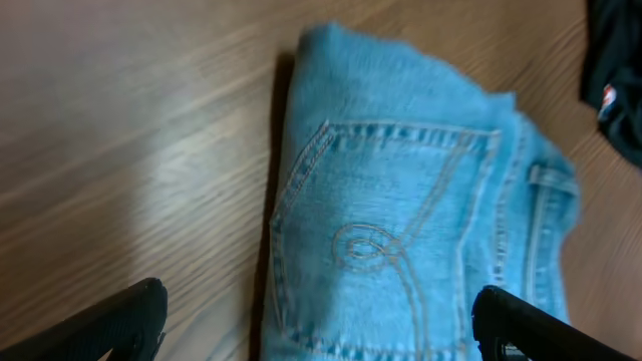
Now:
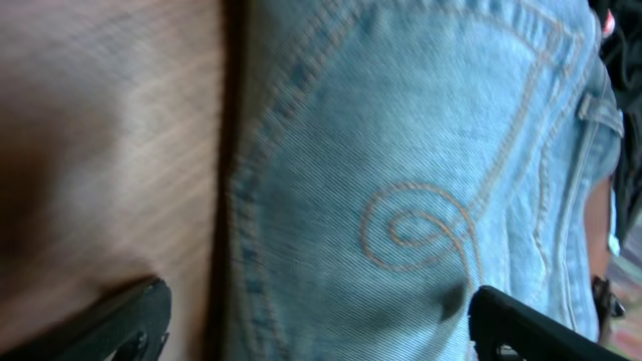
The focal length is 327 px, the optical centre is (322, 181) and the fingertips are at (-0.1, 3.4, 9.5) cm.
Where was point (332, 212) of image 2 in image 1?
[318, 237]
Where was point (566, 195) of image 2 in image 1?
[529, 242]
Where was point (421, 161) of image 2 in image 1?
[365, 212]
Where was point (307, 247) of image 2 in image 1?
[305, 255]
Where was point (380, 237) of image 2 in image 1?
[343, 251]
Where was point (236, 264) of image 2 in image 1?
[270, 266]
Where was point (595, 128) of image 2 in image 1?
[544, 190]
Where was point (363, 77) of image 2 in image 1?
[332, 170]
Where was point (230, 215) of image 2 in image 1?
[269, 239]
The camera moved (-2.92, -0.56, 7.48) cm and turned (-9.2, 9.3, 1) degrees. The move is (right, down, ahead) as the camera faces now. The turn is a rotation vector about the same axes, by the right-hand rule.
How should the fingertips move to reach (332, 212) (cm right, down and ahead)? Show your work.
Match in image 1: (318, 237)
Lens distortion: small
Without the rotation = (318, 237) rotated by (9.2, -9.3, -1) degrees = (265, 185)
Parallax in x = 265 - 332 = -67 px
Pixels from centre = 265 - 322 = -57 px
Depth = (focal length * move right - pixels from centre * move ahead) / parallax = (327 * (-2.92) - (-57) * 7.48) / (-67) = (-954.84 - (-426.36)) / (-67) = -528.48 / (-67) = 7.9 cm
Right of the camera = (x - centre x) * depth / focal length = (332 - 322) * 7.9 / 327 = 0.2 cm
Down from the camera = (y - centre y) * depth / focal length = (212 - 181) * 7.9 / 327 = 0.7 cm
From the fingertips = (right, down, depth) - fingertips = (0.2, 0.7, 7.9) - (-0.1, 3.4, 9.5) = (0.3, -2.7, -1.6) cm
Between the fingers? no
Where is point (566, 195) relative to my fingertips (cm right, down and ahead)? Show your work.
Match in image 1: (529, 242)
Lens distortion: small
Without the rotation = (529, 242) rotated by (9.2, -9.3, -1) degrees = (459, 183)
Parallax in x = 459 - 566 = -107 px
Pixels from centre = 459 - 322 = 137 px
Depth = (focal length * move right - pixels from centre * move ahead) / parallax = (327 * (-2.92) - 137 * 7.48) / (-107) = (-954.84 - 1024.76) / (-107) = -1979.6 / (-107) = 18.5 cm
Right of the camera ~ 14.0 cm
Down from the camera ~ 0.8 cm
From the fingertips = (right, down, depth) - fingertips = (14.0, 0.8, 18.5) - (-0.1, 3.4, 9.5) = (14.1, -2.6, 9.0) cm
Between the fingers? no
